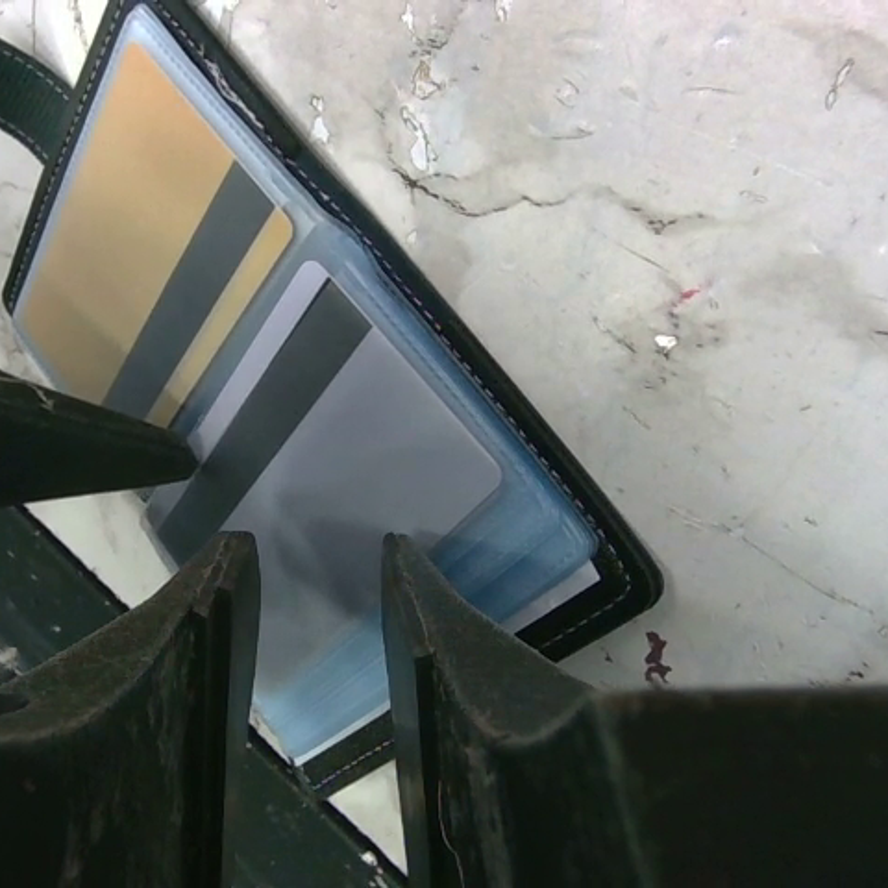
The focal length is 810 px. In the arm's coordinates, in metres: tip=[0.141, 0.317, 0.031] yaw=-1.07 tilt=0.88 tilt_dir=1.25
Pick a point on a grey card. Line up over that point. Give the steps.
Grey card: pixel (374, 454)
Where the gripper would land: (362, 529)
Offset right in the picture ≈ 0.003 m
Offset up in the picture ≈ 0.016 m
Picture right, in the arm's axes = (cos(yaw), sin(yaw)) = (cos(-1.07), sin(-1.07)) = (0.480, -0.877)
Picture up, in the arm's axes = (-sin(yaw), cos(yaw)) = (0.877, 0.480)
Move = offset right * picture right + offset up * picture up = 0.003 * (0.480, -0.877) + 0.016 * (0.877, 0.480) = (0.015, 0.005) m
Target = tip + move = (0.141, 0.317) + (0.015, 0.005) = (0.156, 0.322) m
Length of the move = sqrt(0.015^2 + 0.005^2) = 0.016 m
Lined up to begin with (within 0.02 m)? 0.016 < 0.02, so yes
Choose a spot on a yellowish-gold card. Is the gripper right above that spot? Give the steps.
Yellowish-gold card: pixel (115, 222)
Where the gripper would land: (362, 529)
Offset right in the picture ≈ -0.069 m
Offset up in the picture ≈ 0.059 m
Picture right, in the arm's axes = (cos(yaw), sin(yaw)) = (cos(-1.07), sin(-1.07)) = (0.480, -0.877)
Picture up, in the arm's axes = (-sin(yaw), cos(yaw)) = (0.877, 0.480)
Move = offset right * picture right + offset up * picture up = -0.069 * (0.480, -0.877) + 0.059 * (0.877, 0.480) = (0.019, 0.089) m
Target = tip + move = (0.141, 0.317) + (0.019, 0.089) = (0.160, 0.406) m
Length of the move = sqrt(0.019^2 + 0.089^2) = 0.091 m
Lined up (within 0.02 m)? 0.091 >= 0.02, so no
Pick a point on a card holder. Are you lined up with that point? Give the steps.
Card holder: pixel (559, 502)
Where the gripper would land: (362, 529)
Offset right in the picture ≈ 0.039 m
Offset up in the picture ≈ 0.014 m
Picture right, in the arm's axes = (cos(yaw), sin(yaw)) = (cos(-1.07), sin(-1.07)) = (0.480, -0.877)
Picture up, in the arm's axes = (-sin(yaw), cos(yaw)) = (0.877, 0.480)
Move = offset right * picture right + offset up * picture up = 0.039 * (0.480, -0.877) + 0.014 * (0.877, 0.480) = (0.031, -0.027) m
Target = tip + move = (0.141, 0.317) + (0.031, -0.027) = (0.172, 0.290) m
Length of the move = sqrt(0.031^2 + (-0.027)^2) = 0.041 m
Lined up (within 0.02 m)? 0.041 >= 0.02, so no
